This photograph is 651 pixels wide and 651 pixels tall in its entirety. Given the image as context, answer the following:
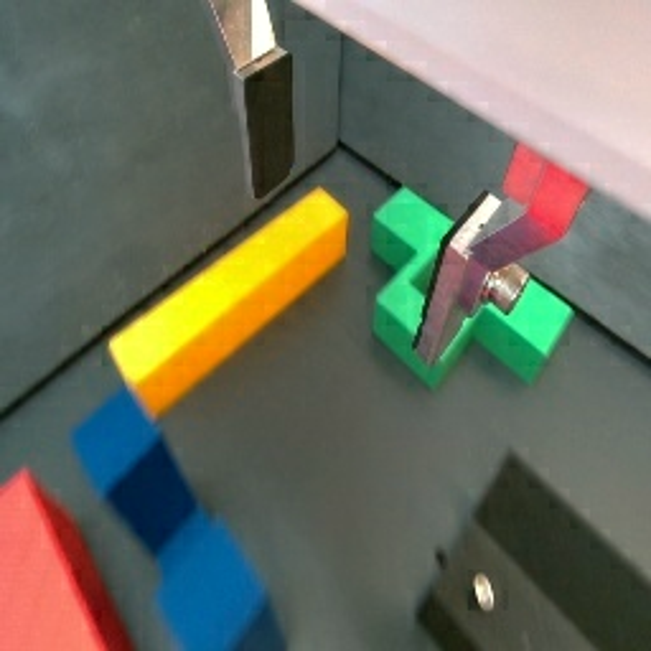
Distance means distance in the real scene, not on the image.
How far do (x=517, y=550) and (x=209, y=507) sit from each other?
19.0 cm

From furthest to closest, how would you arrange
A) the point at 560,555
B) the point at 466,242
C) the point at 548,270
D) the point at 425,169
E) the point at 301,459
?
the point at 425,169 > the point at 548,270 > the point at 301,459 > the point at 560,555 > the point at 466,242

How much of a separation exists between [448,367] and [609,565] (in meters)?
0.130

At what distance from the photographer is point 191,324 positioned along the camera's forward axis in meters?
0.284

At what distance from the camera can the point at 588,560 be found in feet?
0.698

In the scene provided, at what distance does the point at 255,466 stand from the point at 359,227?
203mm

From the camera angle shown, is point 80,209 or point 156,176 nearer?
point 80,209

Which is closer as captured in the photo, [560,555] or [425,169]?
[560,555]

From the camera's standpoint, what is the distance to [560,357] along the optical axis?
311 mm

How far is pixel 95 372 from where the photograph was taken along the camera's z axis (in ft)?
1.016

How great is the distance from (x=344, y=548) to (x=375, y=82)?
349 mm

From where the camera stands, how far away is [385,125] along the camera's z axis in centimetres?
41.9

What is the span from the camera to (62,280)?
0.996 ft

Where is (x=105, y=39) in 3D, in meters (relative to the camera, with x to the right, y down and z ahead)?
(-0.172, -0.176, 0.319)

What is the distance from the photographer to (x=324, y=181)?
42.2 cm

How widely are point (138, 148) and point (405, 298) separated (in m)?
0.240

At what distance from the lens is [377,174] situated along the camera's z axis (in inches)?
16.82

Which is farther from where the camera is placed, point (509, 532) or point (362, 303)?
point (362, 303)

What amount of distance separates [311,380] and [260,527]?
0.089m

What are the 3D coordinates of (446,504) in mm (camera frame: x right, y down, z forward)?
(83, 86, 257)

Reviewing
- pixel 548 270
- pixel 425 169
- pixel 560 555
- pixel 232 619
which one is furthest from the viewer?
pixel 425 169

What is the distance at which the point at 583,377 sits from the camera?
0.302m

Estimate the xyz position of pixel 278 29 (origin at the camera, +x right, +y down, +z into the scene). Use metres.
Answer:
(-0.040, -0.228, 0.402)
